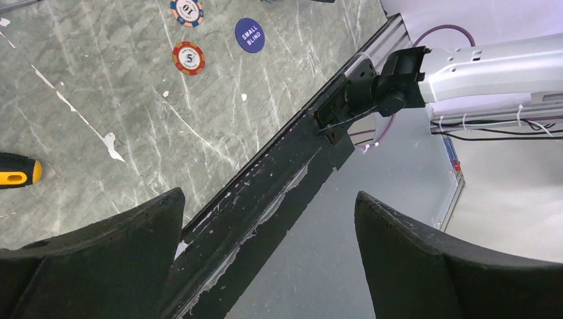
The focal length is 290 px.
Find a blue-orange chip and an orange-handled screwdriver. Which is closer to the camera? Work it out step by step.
Blue-orange chip: at (188, 16), depth: about 34.7 cm
Orange-handled screwdriver: at (20, 167), depth: about 23.2 cm
Comparison: 23.2 < 34.7
Closer: orange-handled screwdriver
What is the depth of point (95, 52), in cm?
28.8
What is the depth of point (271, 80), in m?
0.428
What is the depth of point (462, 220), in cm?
115.9
